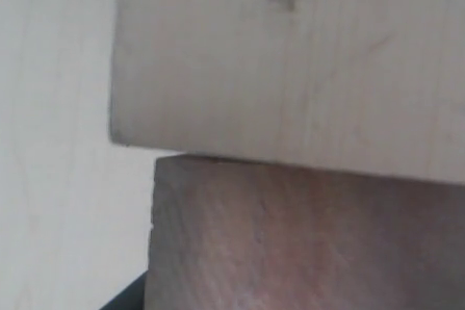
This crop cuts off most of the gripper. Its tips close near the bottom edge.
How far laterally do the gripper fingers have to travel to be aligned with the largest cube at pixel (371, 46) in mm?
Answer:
9 to the right
